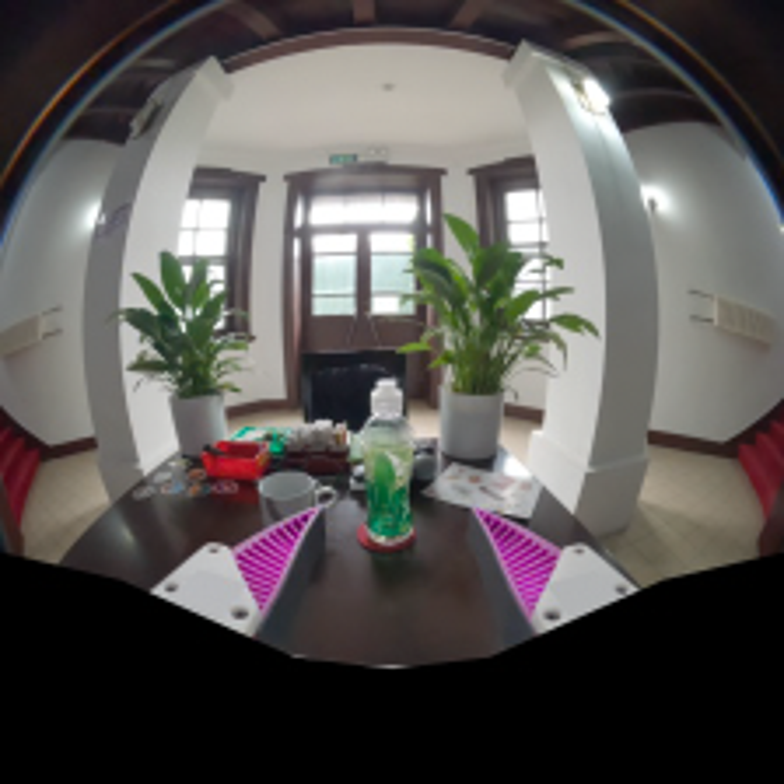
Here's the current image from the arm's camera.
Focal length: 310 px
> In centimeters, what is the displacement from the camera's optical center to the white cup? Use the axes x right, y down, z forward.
[-15.3, 15.3, 36.4]
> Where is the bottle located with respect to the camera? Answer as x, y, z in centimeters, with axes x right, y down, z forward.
[-0.9, 6.2, 38.2]
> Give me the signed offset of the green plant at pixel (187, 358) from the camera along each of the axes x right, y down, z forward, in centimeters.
[-48.3, -7.4, 59.2]
